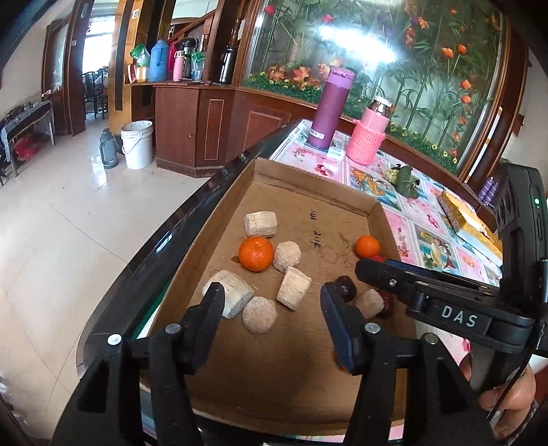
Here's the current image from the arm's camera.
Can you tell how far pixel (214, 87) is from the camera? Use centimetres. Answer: 111.6 centimeters
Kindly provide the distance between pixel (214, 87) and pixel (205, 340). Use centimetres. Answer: 147.3 centimeters
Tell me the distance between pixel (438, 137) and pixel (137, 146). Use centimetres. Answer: 233.2 centimeters
